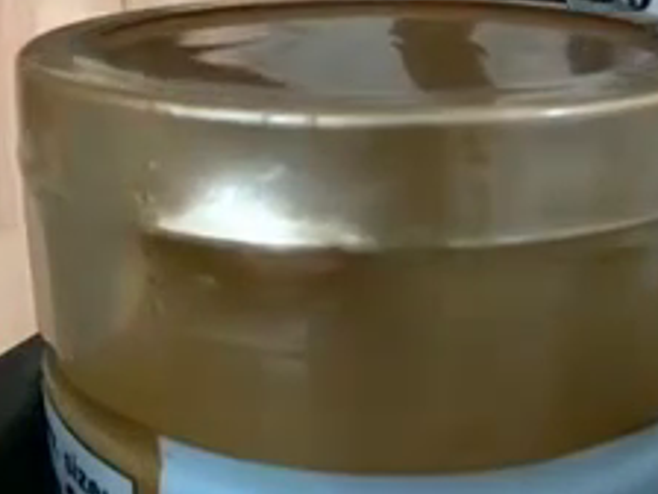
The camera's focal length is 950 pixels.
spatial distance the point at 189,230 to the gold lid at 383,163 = 13 millimeters
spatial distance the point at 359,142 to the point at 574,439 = 26 millimeters
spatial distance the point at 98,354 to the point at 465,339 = 25 millimeters
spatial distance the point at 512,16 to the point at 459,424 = 42 millimeters
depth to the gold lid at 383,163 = 54 millimeters
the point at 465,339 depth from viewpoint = 59 millimeters
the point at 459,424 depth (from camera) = 61 millimeters
